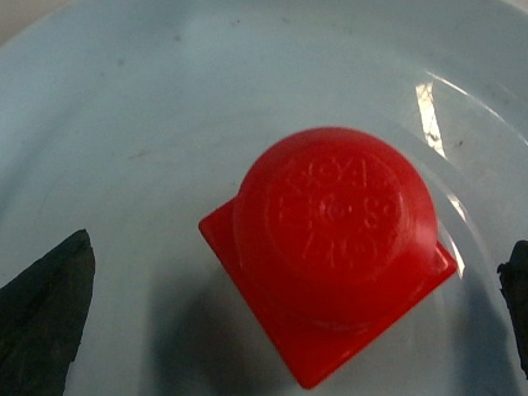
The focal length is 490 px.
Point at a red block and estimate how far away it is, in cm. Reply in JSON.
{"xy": [332, 246], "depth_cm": 7.3}
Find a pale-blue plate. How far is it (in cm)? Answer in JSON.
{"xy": [96, 105], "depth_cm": 13.0}
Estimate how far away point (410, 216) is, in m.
0.075
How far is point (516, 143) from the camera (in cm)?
12.5
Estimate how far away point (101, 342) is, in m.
0.108
